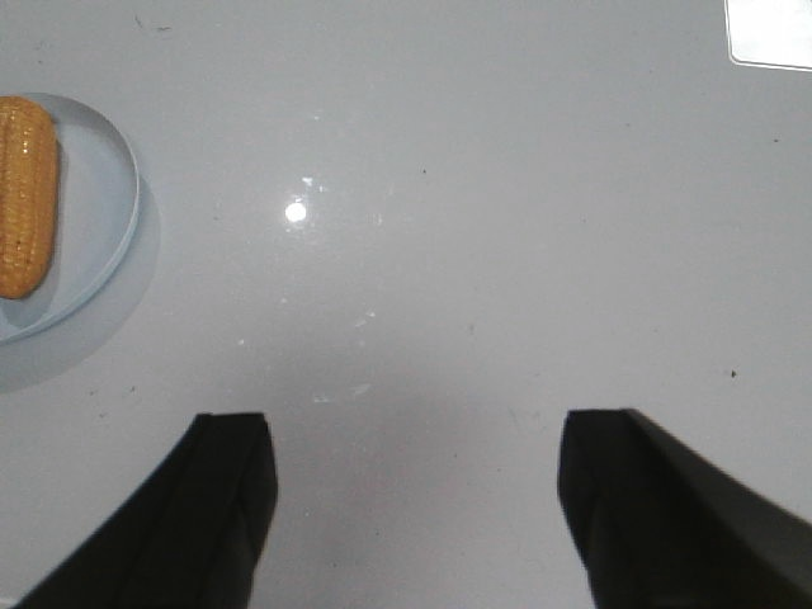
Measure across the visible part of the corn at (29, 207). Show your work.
Actual size ≈ 12.6 cm
Edge pixels: (29, 100), (29, 293)
Size in the image = 293 − 100 = 193 px
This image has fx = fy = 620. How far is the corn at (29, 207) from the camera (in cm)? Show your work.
Distance from the camera = focal length × actual size / size in the image = 620 × 12.6 / 193 = 40.5 cm
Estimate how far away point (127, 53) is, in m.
0.468
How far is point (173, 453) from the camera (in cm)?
10.0
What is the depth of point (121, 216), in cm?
40.8
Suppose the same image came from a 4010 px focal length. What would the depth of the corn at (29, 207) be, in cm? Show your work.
Distance from the camera = focal length × actual size / size in the image = 4010 × 12.6 / 193 = 261.8 cm
